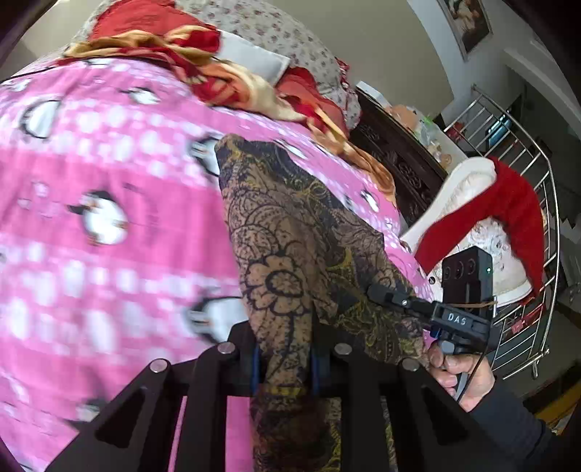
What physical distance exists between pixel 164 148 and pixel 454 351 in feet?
1.127

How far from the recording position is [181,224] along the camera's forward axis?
153mm

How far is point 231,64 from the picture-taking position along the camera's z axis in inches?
9.91

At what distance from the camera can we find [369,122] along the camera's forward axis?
110.2 centimetres

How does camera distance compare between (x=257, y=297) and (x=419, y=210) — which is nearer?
(x=257, y=297)

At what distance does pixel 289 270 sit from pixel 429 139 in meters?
1.639

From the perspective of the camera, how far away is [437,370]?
165mm

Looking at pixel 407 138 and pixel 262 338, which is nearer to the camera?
pixel 262 338

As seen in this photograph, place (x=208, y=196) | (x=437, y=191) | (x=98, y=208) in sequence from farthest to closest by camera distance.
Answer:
(x=437, y=191)
(x=208, y=196)
(x=98, y=208)

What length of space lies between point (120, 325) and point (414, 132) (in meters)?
1.614

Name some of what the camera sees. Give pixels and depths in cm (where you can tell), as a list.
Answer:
- red cloth (508, 207)
- dark carved cabinet (395, 153): 101.4 cm
- metal railing (523, 153)
- floral pillow (290, 32)
- pink penguin blanket (90, 181)

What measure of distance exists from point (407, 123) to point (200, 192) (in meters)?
1.516

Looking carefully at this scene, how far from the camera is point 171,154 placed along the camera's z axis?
0.511 feet

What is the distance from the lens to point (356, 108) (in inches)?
37.43

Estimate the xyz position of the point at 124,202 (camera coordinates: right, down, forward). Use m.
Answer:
(-0.115, -0.033, 0.131)

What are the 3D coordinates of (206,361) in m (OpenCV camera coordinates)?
(-0.027, 0.042, 0.071)

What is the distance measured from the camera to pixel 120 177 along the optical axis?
13.1cm

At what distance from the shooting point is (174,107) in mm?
172
